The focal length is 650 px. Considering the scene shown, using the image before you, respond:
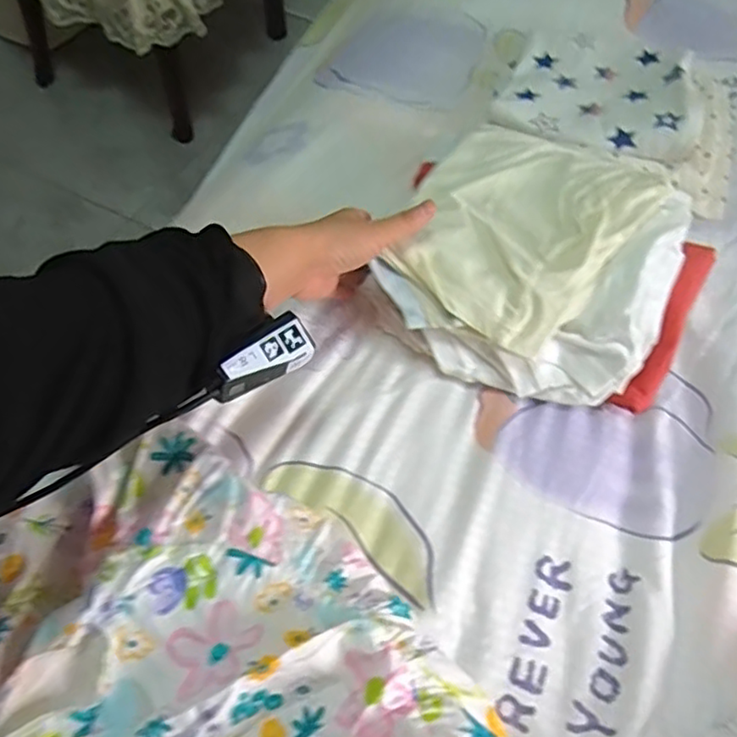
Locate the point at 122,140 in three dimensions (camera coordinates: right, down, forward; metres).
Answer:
(-0.529, -0.491, 1.392)

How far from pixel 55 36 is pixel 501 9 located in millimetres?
1044

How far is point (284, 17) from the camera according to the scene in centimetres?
146.8

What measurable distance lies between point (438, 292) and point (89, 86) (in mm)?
1333

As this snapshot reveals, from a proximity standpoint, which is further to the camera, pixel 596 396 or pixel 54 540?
pixel 596 396

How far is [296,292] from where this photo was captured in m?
0.47

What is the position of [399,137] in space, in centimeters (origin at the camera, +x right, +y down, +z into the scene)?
(3.2, -23.9, 67.0)

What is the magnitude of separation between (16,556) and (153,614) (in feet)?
0.34

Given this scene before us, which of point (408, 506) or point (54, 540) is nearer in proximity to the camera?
point (54, 540)

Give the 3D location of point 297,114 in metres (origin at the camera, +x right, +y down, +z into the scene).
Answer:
(-0.080, -0.287, 0.733)

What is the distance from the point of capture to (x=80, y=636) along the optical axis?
1.266ft

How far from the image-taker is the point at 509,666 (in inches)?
17.03

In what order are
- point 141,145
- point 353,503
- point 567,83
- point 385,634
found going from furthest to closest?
point 141,145
point 567,83
point 353,503
point 385,634

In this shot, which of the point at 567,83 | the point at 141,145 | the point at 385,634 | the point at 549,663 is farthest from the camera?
the point at 141,145

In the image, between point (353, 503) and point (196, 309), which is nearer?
point (196, 309)

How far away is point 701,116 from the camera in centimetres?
62.5

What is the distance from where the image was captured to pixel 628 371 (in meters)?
0.50

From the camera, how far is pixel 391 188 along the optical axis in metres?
0.65

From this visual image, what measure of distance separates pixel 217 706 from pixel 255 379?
0.19m

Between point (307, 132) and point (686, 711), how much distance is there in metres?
0.62

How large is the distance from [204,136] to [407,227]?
3.309ft

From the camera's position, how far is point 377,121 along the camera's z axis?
0.69 meters

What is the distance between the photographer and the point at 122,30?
3.712ft
